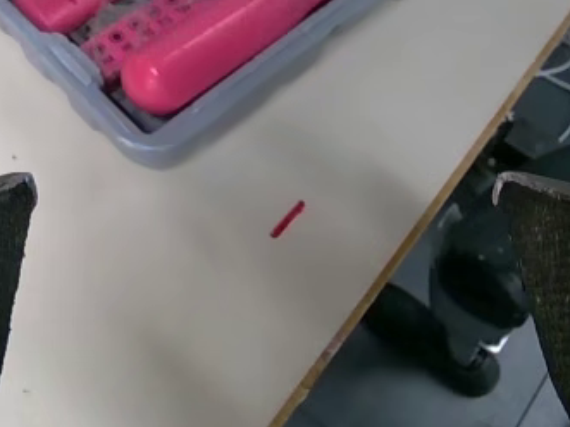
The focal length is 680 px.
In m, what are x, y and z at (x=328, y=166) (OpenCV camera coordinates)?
(0.014, -0.016, 0.231)

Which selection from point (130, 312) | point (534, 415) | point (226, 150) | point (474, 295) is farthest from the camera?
point (534, 415)

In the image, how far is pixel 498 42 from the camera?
26.6cm

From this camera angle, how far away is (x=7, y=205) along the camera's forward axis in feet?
0.28

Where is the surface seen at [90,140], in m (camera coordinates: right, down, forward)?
(-0.063, -0.024, 0.214)

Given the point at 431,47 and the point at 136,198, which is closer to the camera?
the point at 136,198

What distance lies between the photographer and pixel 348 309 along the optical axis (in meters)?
0.21

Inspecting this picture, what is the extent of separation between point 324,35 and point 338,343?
0.328 ft

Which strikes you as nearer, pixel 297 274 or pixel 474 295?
pixel 297 274

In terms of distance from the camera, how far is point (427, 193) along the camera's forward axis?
236 millimetres

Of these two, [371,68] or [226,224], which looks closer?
[226,224]

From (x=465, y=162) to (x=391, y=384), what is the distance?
73.2 centimetres

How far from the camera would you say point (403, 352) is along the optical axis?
93.5cm

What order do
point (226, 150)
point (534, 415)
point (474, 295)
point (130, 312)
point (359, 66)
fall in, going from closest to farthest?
point (130, 312) < point (226, 150) < point (359, 66) < point (474, 295) < point (534, 415)

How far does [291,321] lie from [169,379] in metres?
0.04

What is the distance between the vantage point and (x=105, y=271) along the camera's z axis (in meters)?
0.20

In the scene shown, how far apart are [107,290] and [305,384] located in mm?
64

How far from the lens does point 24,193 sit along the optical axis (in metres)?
0.09

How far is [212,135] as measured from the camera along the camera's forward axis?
22.3 centimetres

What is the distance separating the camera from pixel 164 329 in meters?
0.20

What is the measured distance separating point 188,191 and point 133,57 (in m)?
0.05

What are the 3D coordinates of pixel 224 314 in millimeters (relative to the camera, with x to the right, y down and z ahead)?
(-18, 29, 205)

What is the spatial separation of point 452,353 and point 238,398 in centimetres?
75.3
